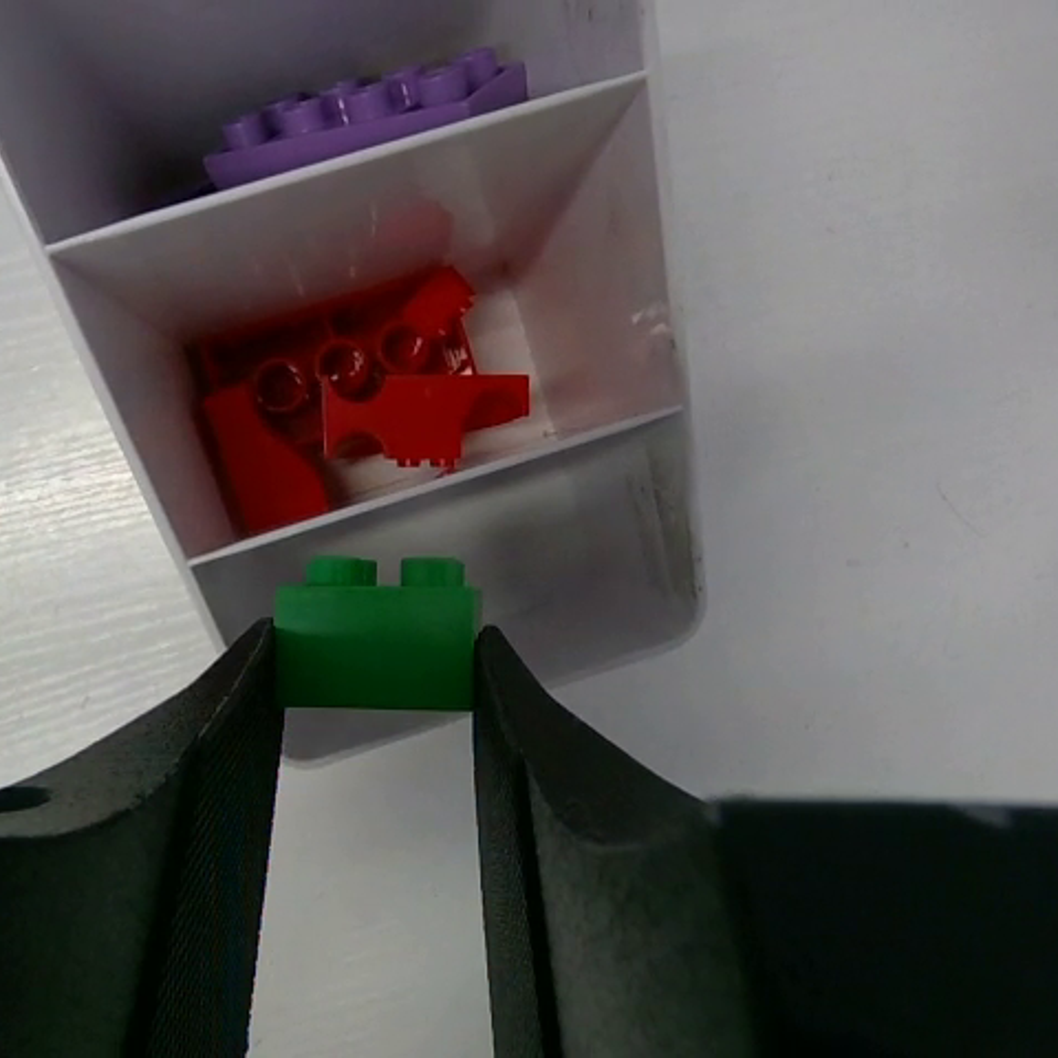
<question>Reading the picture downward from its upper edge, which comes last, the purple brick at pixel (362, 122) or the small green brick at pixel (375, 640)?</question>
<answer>the small green brick</answer>
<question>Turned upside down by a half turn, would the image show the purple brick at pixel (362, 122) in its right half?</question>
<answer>yes</answer>
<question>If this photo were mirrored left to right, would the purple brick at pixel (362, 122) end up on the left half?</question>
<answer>no</answer>
